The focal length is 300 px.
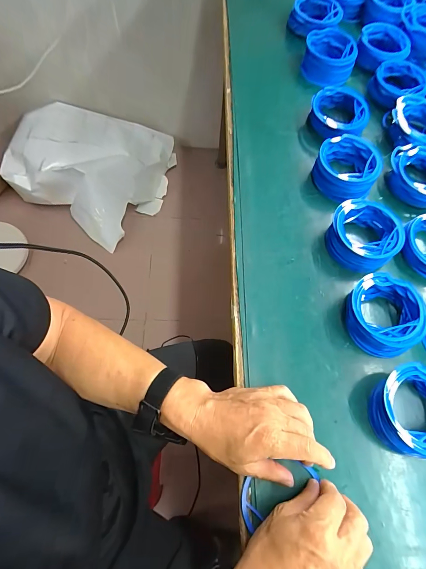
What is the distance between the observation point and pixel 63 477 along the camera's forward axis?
26.5cm

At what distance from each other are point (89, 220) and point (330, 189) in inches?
45.15

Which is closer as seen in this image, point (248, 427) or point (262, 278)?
point (248, 427)

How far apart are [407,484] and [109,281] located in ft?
4.020

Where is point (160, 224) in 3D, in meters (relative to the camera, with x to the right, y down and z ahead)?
(-0.238, -0.265, 1.424)

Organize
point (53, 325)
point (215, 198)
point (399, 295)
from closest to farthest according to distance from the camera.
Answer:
point (53, 325), point (399, 295), point (215, 198)

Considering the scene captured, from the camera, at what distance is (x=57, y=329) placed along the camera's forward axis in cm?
32.6

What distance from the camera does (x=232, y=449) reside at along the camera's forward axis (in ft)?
0.917

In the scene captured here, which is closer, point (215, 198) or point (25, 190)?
point (25, 190)

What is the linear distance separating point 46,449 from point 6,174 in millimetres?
1331

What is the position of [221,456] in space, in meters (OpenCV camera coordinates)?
(0.009, 0.177, 0.286)

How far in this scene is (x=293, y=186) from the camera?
0.503 m

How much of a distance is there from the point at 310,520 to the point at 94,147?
1.552m

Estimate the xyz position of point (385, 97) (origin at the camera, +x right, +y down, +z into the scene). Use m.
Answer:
(0.325, -0.345, 0.595)

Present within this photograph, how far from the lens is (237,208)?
474mm

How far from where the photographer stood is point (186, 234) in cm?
145.0

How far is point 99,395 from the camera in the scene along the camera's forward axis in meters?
0.332

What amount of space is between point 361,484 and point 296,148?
52.8cm

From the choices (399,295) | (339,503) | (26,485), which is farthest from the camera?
(399,295)

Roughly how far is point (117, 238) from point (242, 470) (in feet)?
3.790

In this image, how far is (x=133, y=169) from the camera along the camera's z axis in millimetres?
1323

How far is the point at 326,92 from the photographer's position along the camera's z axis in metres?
0.562

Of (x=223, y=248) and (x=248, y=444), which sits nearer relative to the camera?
(x=248, y=444)
